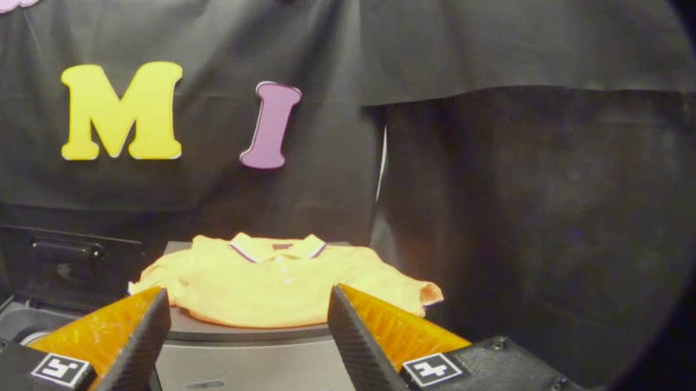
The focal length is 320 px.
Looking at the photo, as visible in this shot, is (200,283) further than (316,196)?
No

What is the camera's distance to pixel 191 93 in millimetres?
747

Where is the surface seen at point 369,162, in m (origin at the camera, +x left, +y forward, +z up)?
(-0.070, 0.988, 0.117)

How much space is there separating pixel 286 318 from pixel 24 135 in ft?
3.06

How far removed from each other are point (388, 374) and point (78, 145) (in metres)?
0.95

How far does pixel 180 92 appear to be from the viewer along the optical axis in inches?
28.65

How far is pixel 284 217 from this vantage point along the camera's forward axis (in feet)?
3.22

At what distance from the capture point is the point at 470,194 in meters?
0.69

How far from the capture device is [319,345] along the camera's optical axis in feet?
1.20

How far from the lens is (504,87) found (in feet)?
1.86

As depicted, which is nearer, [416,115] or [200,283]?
[200,283]

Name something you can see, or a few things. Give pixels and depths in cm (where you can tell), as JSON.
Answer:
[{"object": "yellow polo shirt", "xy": [276, 283], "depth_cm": 43.1}, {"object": "washing machine", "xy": [12, 322]}]

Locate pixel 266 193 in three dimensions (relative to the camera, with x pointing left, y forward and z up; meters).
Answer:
(0.248, 0.947, 0.006)

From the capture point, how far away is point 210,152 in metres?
0.82

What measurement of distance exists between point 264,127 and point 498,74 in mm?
660

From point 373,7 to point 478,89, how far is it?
55.9 centimetres

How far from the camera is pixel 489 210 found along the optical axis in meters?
0.65
